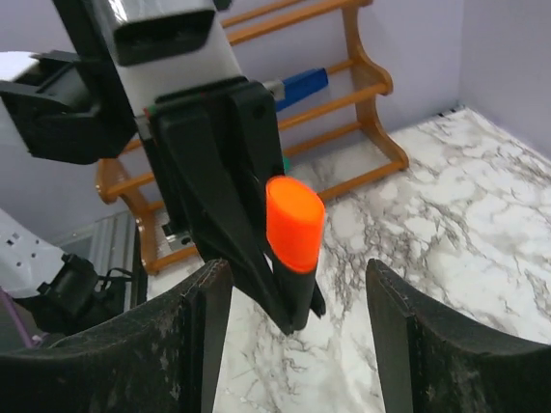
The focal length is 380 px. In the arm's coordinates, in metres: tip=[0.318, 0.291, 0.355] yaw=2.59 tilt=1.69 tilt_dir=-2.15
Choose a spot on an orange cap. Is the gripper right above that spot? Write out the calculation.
Orange cap: pixel (294, 208)
Where the gripper would land: (296, 268)
Error right in the picture ≈ 0.005 m
Error up in the picture ≈ 0.008 m
Picture right, in the arm's axes = (cos(yaw), sin(yaw)) = (cos(2.59), sin(2.59)) = (-0.852, 0.524)
Picture up, in the arm's axes = (-sin(yaw), cos(yaw)) = (-0.524, -0.852)
Move = error right × picture right + error up × picture up = 0.005 × (-0.852, 0.524) + 0.008 × (-0.524, -0.852) = (-0.008, -0.004) m
New position = tip + move = (0.318, 0.291) + (-0.008, -0.004) = (0.310, 0.287) m
Length of the move = √((-0.008)² + (-0.004)²) = 0.009 m
Lined up (within 0.02 m)? 0.009 < 0.02, so yes
